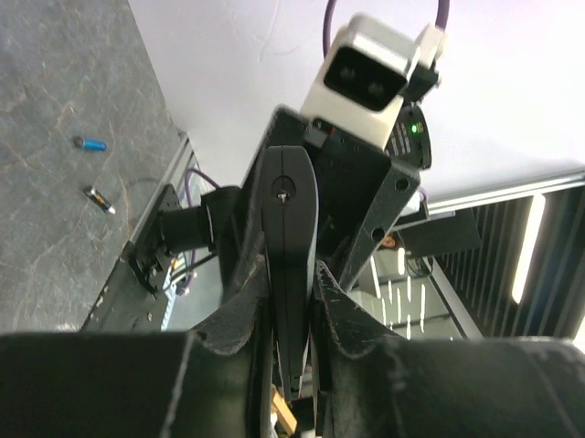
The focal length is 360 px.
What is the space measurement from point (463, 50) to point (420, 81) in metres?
0.610

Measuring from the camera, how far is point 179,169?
25.98 inches

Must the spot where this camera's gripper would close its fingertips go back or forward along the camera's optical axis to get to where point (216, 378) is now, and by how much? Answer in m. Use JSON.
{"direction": "back", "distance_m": 0.102}

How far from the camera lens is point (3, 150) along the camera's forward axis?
267mm

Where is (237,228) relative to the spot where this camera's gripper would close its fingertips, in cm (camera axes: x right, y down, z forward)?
(-3.6, -1.4, 7.4)

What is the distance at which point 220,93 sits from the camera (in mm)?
703

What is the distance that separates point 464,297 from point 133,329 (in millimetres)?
4121

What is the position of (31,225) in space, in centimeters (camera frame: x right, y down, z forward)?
(-21.1, 0.5, 28.0)

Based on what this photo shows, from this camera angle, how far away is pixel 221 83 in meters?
0.692

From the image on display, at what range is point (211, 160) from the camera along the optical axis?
79.0 cm

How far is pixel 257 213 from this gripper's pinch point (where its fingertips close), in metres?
0.055

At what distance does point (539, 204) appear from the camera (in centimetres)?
255.2

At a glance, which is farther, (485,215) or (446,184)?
(485,215)

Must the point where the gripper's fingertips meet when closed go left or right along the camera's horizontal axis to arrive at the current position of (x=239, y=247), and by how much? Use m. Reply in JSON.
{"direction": "left", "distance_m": 0.033}

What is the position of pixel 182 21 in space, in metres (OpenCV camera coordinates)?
(-0.202, -0.347, 0.620)

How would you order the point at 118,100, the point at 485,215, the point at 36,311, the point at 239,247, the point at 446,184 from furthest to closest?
the point at 485,215 → the point at 446,184 → the point at 118,100 → the point at 36,311 → the point at 239,247

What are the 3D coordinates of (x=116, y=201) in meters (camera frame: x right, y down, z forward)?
(-0.212, -0.022, 0.415)

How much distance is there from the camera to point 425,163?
0.942 feet

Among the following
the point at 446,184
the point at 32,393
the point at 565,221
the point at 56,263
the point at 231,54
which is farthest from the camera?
the point at 565,221

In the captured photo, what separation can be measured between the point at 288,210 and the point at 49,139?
33.0 centimetres

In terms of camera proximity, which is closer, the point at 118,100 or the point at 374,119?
the point at 374,119

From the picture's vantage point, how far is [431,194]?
89.0 cm

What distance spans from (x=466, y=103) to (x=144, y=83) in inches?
24.92

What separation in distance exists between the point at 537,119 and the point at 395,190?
2.568ft

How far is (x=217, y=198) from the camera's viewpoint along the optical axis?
475mm

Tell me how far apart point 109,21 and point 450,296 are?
4.219m

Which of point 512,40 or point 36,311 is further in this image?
point 512,40
